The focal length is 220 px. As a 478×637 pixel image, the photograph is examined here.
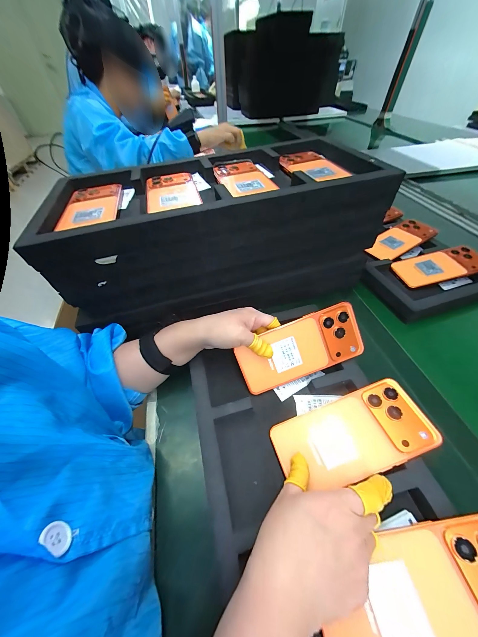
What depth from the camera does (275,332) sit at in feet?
0.95

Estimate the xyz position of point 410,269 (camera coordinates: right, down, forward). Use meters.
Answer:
(0.345, -0.098, 0.449)

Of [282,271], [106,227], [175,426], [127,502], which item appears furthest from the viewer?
[282,271]

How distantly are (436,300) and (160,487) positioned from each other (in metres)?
0.50

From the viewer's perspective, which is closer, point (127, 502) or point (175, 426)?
point (127, 502)

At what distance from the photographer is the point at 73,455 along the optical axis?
179 millimetres

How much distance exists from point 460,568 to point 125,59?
1.21 m

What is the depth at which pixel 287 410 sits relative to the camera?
11.46 inches

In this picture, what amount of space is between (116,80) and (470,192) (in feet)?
4.22

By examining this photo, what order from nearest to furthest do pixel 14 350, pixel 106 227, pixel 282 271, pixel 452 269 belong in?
pixel 14 350, pixel 106 227, pixel 282 271, pixel 452 269

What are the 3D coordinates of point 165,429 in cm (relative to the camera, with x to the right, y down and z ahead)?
(-9.7, 14.6, 29.2)

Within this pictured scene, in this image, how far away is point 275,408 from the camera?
29.3cm

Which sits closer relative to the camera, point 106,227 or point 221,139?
point 106,227

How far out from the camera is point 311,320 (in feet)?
0.95

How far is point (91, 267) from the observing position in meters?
0.27

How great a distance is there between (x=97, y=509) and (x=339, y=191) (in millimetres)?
416

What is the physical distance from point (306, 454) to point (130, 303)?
0.30 meters

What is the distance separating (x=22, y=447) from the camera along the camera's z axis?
15.0 centimetres

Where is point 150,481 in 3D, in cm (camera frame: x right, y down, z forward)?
(-9.2, 17.0, 23.2)

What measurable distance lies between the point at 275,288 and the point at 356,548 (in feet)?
1.02

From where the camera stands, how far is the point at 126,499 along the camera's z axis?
0.20 meters

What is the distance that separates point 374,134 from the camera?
53.08 inches

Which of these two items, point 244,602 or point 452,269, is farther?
point 452,269
